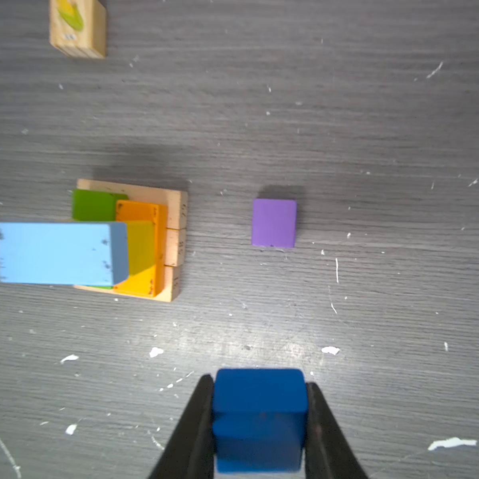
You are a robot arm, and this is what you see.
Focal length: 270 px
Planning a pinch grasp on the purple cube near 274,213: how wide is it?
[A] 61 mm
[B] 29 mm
B
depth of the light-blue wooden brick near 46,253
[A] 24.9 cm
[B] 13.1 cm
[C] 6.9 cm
B
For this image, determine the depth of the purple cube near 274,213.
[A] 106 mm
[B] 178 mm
B
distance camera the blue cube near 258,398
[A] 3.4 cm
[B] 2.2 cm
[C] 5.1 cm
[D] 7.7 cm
D
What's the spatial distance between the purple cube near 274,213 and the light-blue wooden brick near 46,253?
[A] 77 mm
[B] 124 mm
B
